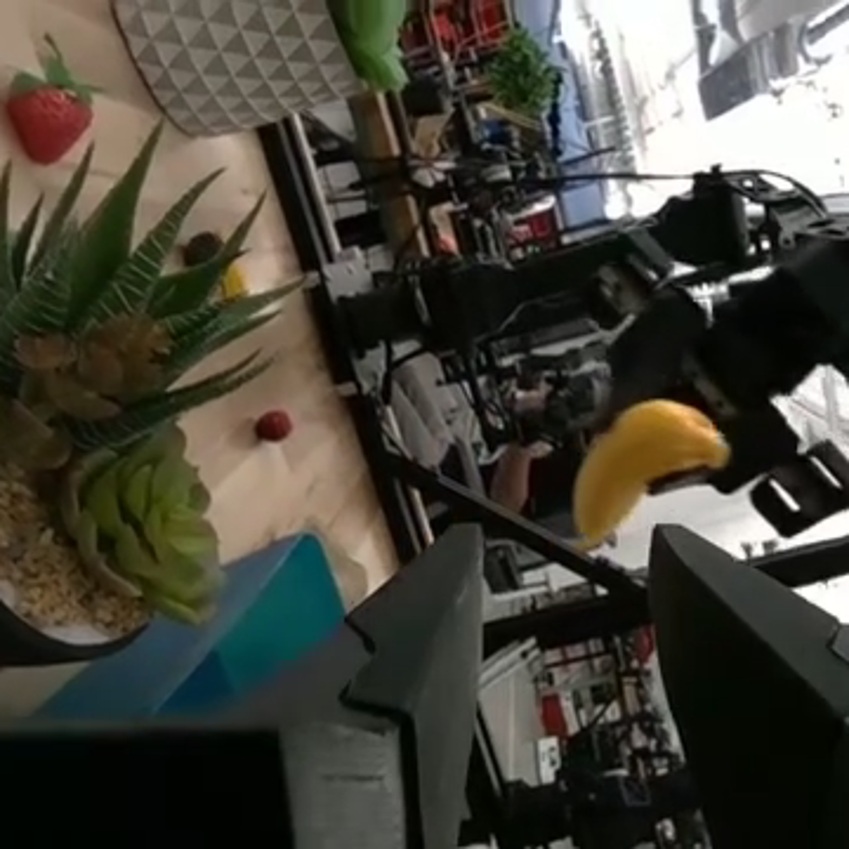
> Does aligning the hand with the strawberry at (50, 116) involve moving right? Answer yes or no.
No.
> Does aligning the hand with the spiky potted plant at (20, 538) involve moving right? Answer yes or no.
No.
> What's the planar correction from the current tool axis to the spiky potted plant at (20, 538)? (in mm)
You'd move 138 mm left and 39 mm down.
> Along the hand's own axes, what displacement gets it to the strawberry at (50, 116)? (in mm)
You'd move 214 mm left, 72 mm up and 265 mm forward.
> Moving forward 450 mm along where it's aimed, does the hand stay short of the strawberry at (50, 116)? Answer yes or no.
No.
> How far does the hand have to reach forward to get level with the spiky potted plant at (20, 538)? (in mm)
Close to 79 mm.
